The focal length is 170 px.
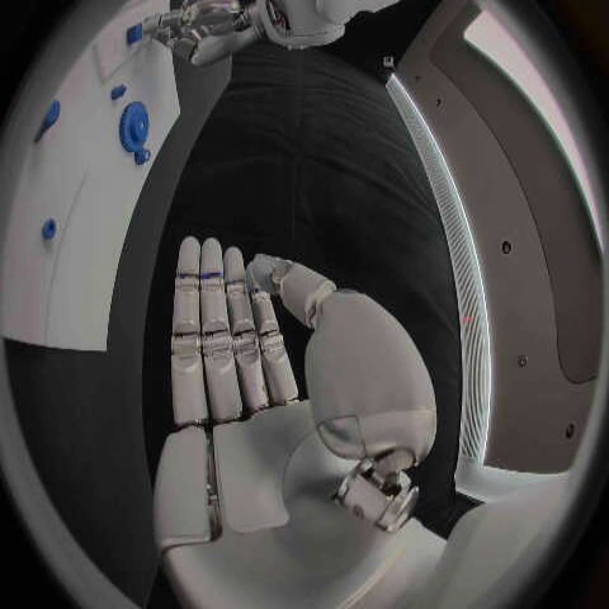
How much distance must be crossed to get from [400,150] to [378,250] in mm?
1188

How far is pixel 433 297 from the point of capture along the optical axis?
935 millimetres

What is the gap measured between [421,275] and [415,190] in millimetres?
698

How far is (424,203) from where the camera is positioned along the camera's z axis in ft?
3.766

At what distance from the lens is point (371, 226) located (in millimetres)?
891

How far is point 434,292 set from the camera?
3.110 feet

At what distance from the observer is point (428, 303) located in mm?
909

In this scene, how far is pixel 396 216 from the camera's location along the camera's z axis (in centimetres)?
98.3

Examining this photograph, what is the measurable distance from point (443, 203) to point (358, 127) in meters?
0.977

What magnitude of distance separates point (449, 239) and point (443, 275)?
38.7 centimetres

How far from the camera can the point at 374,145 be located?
3.665 ft

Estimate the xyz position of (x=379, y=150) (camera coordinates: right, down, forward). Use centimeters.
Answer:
(68.0, -103.7, 112.2)

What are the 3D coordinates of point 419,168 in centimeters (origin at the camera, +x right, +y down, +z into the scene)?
(124.3, -112.7, 129.3)

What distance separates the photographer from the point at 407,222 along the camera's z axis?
1.008m

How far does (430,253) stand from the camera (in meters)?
1.018

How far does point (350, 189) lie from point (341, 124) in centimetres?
62.4

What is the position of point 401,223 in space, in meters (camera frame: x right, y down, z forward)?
(0.690, -0.431, 0.983)

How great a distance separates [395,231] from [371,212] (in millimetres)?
195
